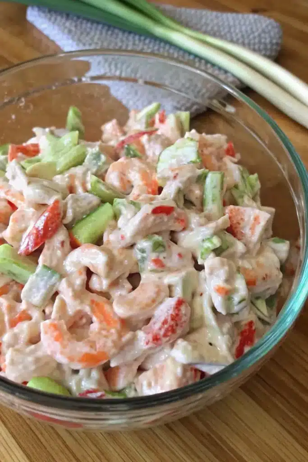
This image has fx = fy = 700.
**Pick the farther one: the diced red bell pepper @ x=42, y=229 or the gray woven towel @ x=119, y=38.**
the gray woven towel

**Straight-line distance, the diced red bell pepper @ x=42, y=229 to the shrimp @ x=91, y=344?**
7.4 cm

**Give the depth of the shrimp @ x=91, y=344 relative to the camera.**
36.4 cm

**Check whether the chopped celery @ x=213, y=195 lies at a greater depth than point x=264, y=146. True or false?**
false

**how far the chopped celery @ x=213, y=195 from the gray woven towel @ x=119, y=38**
23.5 cm

**Checking: how far is point x=63, y=274 from point x=264, y=146?**
18.3 cm

**Distance, point x=77, y=160 to point x=216, y=196?**
9.4 cm

